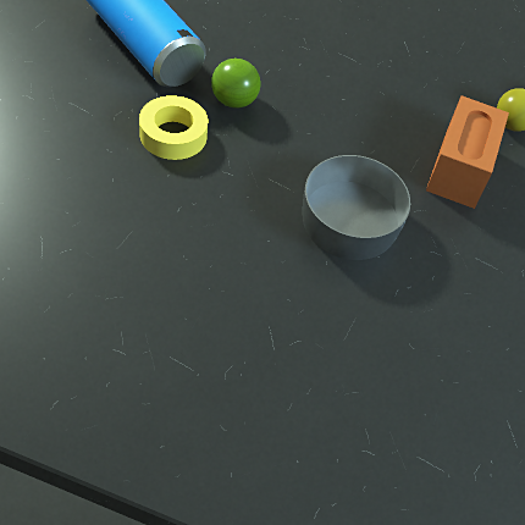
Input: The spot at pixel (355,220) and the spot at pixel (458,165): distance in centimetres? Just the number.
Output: 9.6
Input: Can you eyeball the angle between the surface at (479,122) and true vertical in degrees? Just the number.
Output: 89
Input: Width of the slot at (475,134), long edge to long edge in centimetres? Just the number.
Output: 2.2
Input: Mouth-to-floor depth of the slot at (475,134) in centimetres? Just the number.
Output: 0.4
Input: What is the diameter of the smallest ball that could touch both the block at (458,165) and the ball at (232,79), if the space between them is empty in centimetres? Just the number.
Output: 16.7
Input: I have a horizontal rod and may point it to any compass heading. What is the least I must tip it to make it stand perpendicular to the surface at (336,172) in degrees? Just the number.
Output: 5
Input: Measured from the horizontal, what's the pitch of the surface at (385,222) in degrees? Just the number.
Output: 0
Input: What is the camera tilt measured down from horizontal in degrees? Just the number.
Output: 55
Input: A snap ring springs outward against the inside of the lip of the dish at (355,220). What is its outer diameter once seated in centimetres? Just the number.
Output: 8.3
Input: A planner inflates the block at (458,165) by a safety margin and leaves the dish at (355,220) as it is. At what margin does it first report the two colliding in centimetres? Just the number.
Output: 3.7
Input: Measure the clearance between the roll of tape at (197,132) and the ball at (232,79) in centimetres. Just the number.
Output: 2.0
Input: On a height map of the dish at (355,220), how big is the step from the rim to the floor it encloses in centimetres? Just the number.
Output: 3.0
